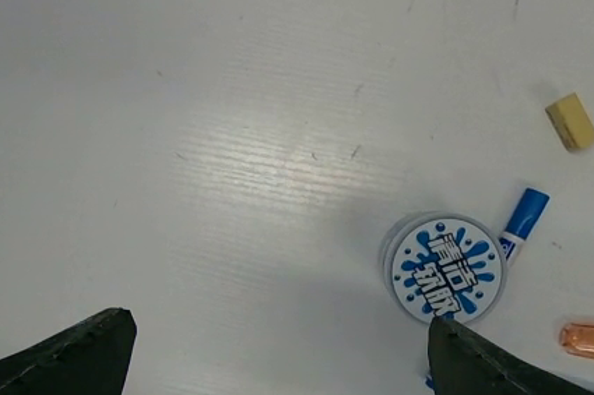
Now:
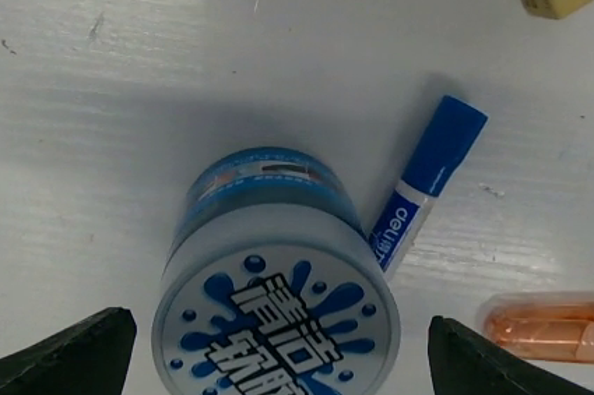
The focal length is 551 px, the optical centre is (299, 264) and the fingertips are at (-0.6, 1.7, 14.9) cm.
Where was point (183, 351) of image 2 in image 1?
[402, 270]
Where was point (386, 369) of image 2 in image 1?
[500, 294]
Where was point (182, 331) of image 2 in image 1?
[403, 259]
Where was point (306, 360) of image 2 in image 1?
[460, 283]
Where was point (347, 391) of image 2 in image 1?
[479, 305]
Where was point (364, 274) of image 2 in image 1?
[490, 238]
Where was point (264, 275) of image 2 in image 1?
[444, 233]
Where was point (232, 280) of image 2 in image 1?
[429, 234]
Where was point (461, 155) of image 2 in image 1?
[538, 215]
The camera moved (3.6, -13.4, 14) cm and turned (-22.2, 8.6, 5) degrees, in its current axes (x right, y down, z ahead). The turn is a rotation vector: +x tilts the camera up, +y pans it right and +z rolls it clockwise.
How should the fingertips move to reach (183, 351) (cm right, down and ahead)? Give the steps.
In image 1: (402, 270)
Lens distortion: small
Without the rotation = (402, 270) rotated by (22.2, -8.6, -5) degrees = (312, 42)
Shift in y = 42 - 351 = -309 px
Pixels from centre = 42 - 264 = -222 px
Depth = (focal length * move down - pixels from centre * move ahead) / shift = (551 * (-13.4) - (-222) * 14) / (-309) = (-7383.4 - (-3108)) / (-309) = -4275.4 / (-309) = 13.8 cm
Right of the camera = (x - centre x) * depth / focal length = (183 - 299) * 13.8 / 551 = -2.9 cm
Down from the camera = (y - centre y) * depth / focal length = (351 - 264) * 13.8 / 551 = 2.2 cm
Offset = (right, down, depth) - fingertips = (-2.9, 2.2, 13.8) - (-0.6, 1.7, 14.9) = (-2.3, 0.5, -1.1) cm
Between the fingers? maybe
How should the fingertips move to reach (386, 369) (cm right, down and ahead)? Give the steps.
In image 1: (500, 294)
Lens distortion: small
Without the rotation = (500, 294) rotated by (22.2, -8.6, -5) degrees = (411, 62)
Shift in y = 62 - 369 = -307 px
Pixels from centre = 62 - 264 = -202 px
Depth = (focal length * move down - pixels from centre * move ahead) / shift = (551 * (-13.4) - (-202) * 14) / (-307) = (-7383.4 - (-2828)) / (-307) = -4555.4 / (-307) = 14.8 cm
Right of the camera = (x - centre x) * depth / focal length = (386 - 299) * 14.8 / 551 = 2.3 cm
Down from the camera = (y - centre y) * depth / focal length = (369 - 264) * 14.8 / 551 = 2.8 cm
Offset = (right, down, depth) - fingertips = (2.3, 2.8, 14.8) - (-0.6, 1.7, 14.9) = (2.9, 1.1, -0.1) cm
Between the fingers? maybe
